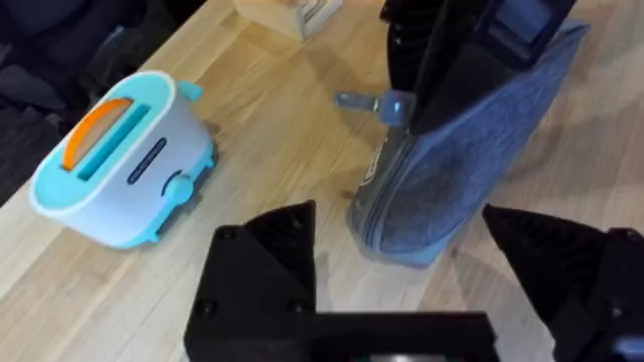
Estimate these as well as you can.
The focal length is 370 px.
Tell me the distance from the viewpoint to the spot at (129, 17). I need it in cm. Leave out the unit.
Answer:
119.4
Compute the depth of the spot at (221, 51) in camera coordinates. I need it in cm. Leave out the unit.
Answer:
44.0
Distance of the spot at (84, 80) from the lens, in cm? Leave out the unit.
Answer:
153.5
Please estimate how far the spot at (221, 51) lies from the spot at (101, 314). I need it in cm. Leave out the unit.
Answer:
30.7
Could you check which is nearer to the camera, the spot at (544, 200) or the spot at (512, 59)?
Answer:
spot at (512, 59)
